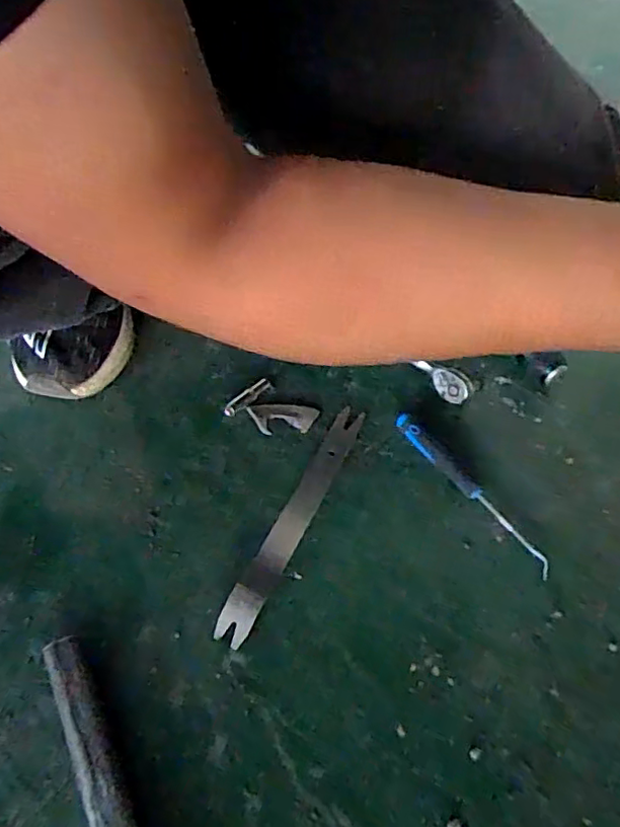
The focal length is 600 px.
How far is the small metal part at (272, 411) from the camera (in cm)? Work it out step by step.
Edges: (239, 392), (306, 433)
Real span ~ 6.7 cm
Apparent span = sqrt((306 - 239)**2 + (433 - 392)**2) = 79 px
Depth = focal length * real span / apparent span = 600 * 6.7 / 79 = 50.9 cm
